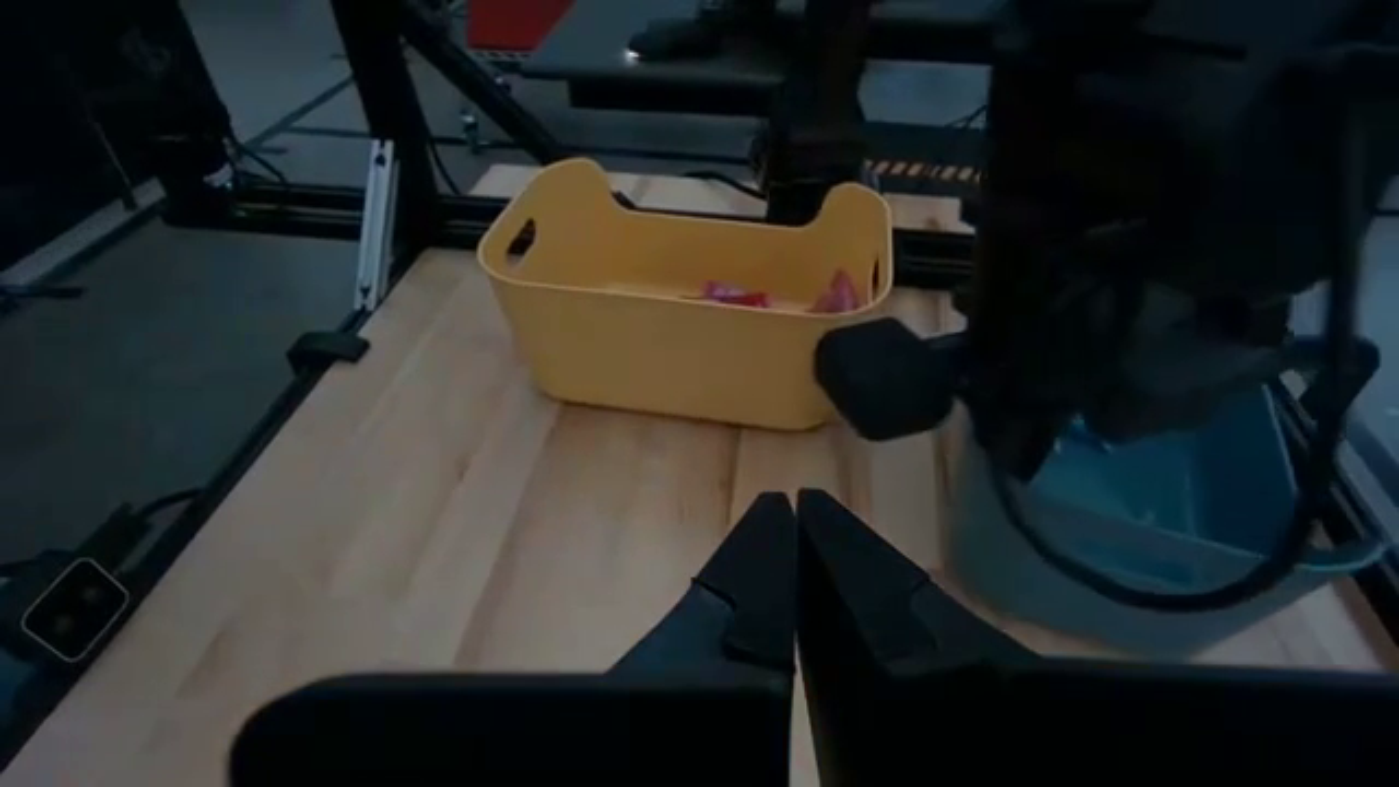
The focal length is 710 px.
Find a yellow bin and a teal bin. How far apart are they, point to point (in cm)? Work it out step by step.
Yellow bin: at (628, 346), depth: about 48.2 cm
Teal bin: at (1164, 506), depth: about 46.7 cm
Gap across the image: about 37.1 cm
Depth gap = 48.2 - 46.7 = 1.5 cm
Straight-line distance = sqrt(gap across the image^2 + depth gap^2) = sqrt(37.1^2 + 1.5^2) = 37.1 cm
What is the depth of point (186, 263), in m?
2.181
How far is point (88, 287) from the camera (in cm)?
207.6
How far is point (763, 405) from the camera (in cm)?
49.7
